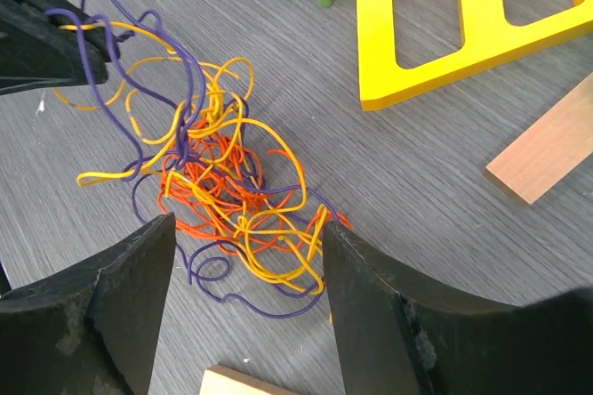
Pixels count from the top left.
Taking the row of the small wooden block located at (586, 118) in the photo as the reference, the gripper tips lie below it.
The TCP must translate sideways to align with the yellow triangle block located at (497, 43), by 12.4 centimetres right.
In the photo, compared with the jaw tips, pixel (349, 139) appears higher.
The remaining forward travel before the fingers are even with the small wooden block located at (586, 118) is 5.0 centimetres.
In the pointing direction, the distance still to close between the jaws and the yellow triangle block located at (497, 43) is 9.3 centimetres.
